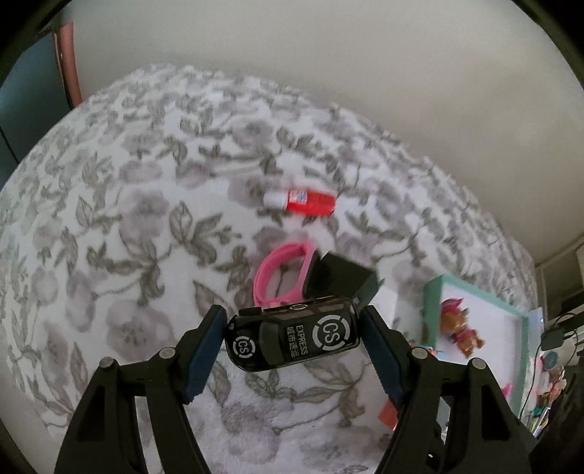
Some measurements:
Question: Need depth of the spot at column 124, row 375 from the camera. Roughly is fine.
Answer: 0.06 metres

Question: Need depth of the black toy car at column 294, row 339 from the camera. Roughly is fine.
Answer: 0.10 metres

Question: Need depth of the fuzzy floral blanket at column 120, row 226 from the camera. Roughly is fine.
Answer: 0.19 metres

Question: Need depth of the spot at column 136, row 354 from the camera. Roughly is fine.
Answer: 0.14 metres

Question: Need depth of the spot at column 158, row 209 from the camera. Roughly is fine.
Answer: 0.20 metres

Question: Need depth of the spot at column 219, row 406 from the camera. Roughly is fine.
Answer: 0.14 metres

